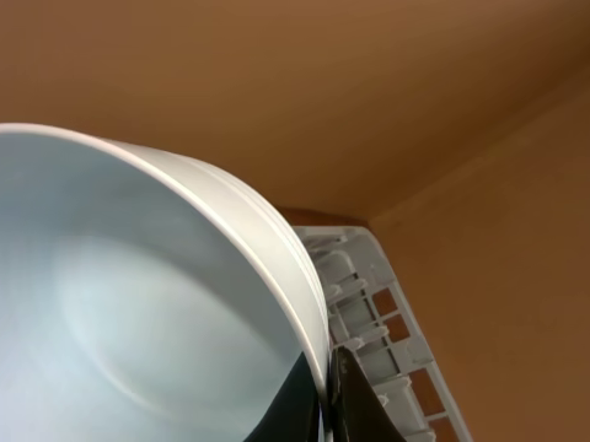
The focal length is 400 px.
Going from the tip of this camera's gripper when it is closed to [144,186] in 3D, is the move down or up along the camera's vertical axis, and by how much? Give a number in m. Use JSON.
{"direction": "up", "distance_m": 0.045}

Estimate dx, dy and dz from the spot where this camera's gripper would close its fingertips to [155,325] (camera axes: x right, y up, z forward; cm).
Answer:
(-5.5, -0.2, 4.7)

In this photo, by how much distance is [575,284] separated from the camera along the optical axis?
20.31 inches

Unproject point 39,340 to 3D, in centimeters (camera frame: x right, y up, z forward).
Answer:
(-7.9, -3.7, 12.9)

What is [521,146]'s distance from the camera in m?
0.564

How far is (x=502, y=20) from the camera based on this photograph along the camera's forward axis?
0.359 meters

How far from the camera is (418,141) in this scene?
515mm

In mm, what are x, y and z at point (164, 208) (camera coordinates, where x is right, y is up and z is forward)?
(-40, 4, 125)

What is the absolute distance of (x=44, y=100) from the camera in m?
0.268

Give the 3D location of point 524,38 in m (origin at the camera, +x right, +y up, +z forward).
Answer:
(0.239, 0.191, 0.396)

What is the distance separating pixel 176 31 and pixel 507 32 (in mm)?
318

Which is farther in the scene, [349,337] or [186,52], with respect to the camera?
[349,337]

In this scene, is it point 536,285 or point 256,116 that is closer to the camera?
point 256,116

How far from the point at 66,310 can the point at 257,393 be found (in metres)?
0.068

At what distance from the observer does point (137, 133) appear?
323 millimetres

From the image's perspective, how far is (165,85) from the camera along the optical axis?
29.1 centimetres

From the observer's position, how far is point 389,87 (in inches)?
15.40

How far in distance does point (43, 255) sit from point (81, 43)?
0.171 metres

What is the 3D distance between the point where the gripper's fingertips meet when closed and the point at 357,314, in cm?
38.4

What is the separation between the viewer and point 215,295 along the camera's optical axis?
0.137 m

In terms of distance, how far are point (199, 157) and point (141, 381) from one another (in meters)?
0.270

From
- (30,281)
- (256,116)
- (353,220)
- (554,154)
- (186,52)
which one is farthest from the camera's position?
(353,220)

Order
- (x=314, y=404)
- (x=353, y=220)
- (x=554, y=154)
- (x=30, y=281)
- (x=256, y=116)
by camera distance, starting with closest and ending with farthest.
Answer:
(x=314, y=404), (x=30, y=281), (x=256, y=116), (x=554, y=154), (x=353, y=220)

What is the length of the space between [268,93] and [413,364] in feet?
1.049

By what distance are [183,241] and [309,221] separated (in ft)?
1.485

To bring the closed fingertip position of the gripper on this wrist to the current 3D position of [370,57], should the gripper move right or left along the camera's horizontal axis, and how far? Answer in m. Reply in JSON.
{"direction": "right", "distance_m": 0.059}

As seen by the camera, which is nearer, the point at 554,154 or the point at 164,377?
the point at 164,377
